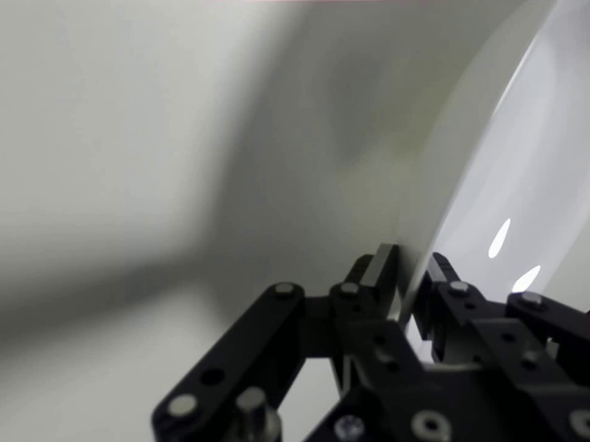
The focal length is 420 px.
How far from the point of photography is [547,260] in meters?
0.24

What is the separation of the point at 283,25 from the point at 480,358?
0.11 m

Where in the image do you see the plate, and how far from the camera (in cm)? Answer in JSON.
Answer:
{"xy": [522, 165], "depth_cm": 22.5}

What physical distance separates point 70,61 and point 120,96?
0.56 inches

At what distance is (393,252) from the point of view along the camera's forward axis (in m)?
0.16

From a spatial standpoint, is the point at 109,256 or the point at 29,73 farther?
the point at 109,256

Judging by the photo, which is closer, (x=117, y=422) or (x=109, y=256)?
(x=109, y=256)

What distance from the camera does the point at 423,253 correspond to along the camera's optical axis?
0.14 meters

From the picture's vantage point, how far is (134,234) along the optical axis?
0.14 metres

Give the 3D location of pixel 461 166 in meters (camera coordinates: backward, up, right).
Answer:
(-0.126, 0.017, 0.051)

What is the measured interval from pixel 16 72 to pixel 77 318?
8.0 centimetres

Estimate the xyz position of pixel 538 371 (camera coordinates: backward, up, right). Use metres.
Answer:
(-0.082, -0.030, 0.049)

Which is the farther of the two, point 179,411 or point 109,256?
point 109,256

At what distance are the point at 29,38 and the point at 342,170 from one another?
118 millimetres

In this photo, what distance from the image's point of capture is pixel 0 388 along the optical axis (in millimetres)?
142

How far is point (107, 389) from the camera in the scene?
168 mm

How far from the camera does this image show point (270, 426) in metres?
0.09

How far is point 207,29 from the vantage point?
0.12 meters
